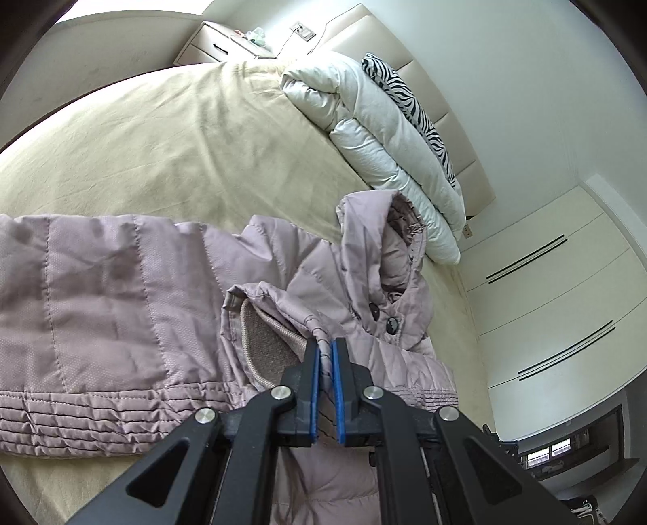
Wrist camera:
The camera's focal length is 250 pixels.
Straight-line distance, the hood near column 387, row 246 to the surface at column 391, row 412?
About 37.5 cm.
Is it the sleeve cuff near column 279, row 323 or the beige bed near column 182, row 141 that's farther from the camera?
The beige bed.
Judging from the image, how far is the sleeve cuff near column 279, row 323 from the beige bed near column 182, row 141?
About 24.5 cm.
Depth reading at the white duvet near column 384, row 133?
About 66.7 cm.
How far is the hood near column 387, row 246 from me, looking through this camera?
About 41.7 cm.
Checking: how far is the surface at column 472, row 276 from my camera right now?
About 213.9 cm.
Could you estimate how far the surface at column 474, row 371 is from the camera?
About 84.7 cm.
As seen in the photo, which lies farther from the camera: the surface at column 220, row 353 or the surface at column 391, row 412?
The surface at column 220, row 353.
